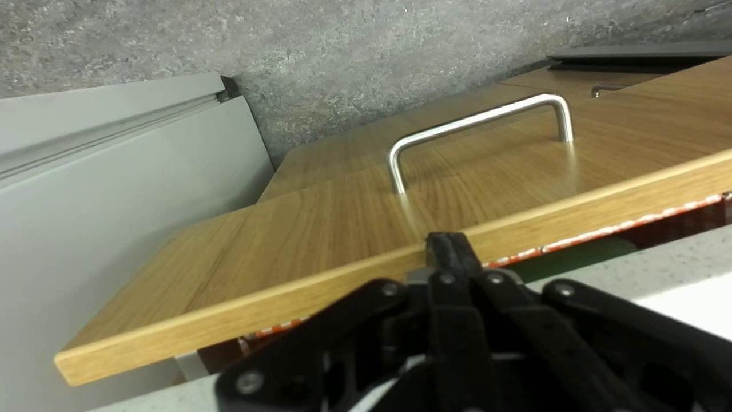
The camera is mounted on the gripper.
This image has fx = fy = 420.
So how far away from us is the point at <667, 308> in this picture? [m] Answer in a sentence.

The distance between the lens and the point at <667, 308> is 0.153 m.

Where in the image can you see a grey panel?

<143, 172>

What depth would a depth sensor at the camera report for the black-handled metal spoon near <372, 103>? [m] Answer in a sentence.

This image doesn't seem to have a black-handled metal spoon in it.

